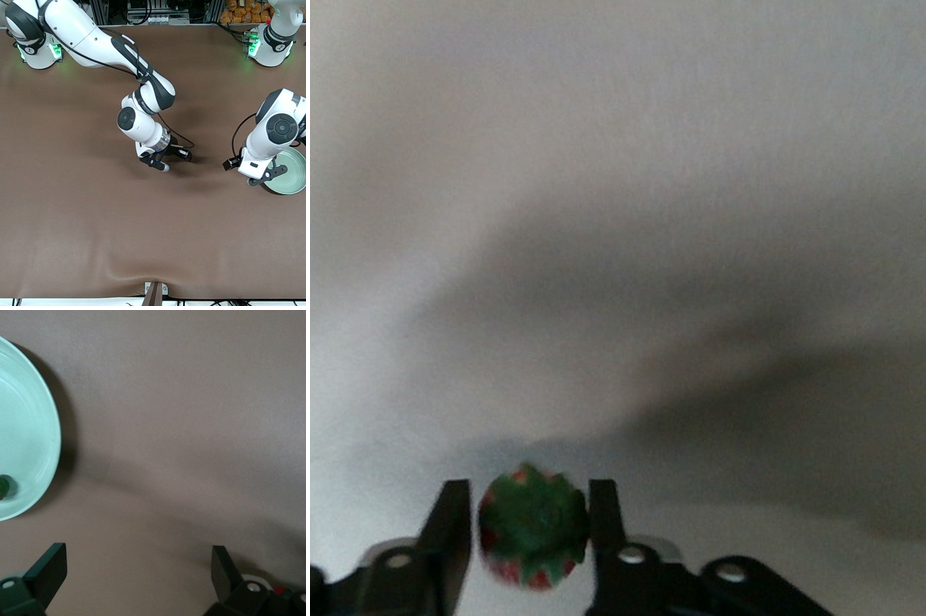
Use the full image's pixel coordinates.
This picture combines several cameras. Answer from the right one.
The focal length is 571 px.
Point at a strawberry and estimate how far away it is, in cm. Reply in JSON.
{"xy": [529, 528], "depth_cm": 14.1}
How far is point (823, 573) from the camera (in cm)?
14.5
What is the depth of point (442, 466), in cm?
21.4
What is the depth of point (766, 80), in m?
0.11
